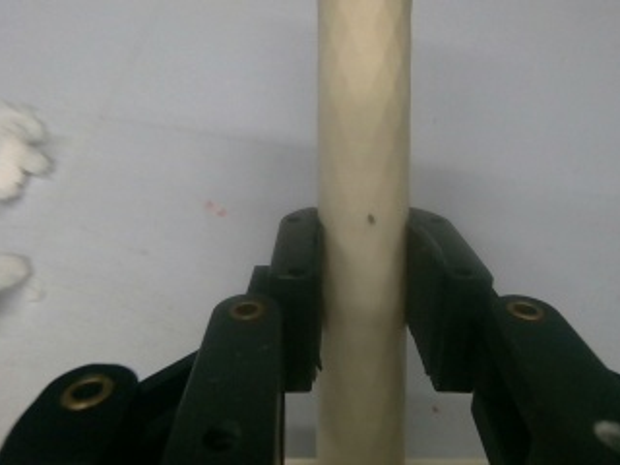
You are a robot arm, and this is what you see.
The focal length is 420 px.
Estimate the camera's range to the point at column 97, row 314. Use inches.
5.9 inches
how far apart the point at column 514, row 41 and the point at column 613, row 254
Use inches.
4.1 inches
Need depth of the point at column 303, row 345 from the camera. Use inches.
3.1 inches
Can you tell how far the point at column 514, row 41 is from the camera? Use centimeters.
18.4 centimeters
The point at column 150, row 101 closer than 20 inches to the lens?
yes
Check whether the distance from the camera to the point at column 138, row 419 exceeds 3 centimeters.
yes
